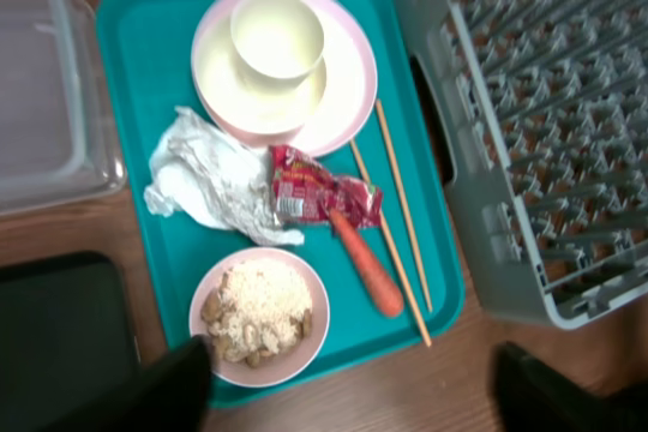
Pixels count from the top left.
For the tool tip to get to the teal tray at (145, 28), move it 0.202 metres left, 0.072 metres up and 0.346 metres forward.
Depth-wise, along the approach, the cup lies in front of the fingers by 0.283 metres.
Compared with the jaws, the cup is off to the left.
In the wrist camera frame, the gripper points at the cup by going up.
